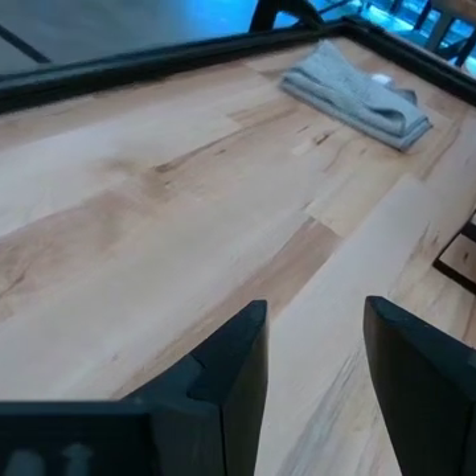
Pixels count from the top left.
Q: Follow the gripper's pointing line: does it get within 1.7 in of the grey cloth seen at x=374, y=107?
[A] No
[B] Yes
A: A
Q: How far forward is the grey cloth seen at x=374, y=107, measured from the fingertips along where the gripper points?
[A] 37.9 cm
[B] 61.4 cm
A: A
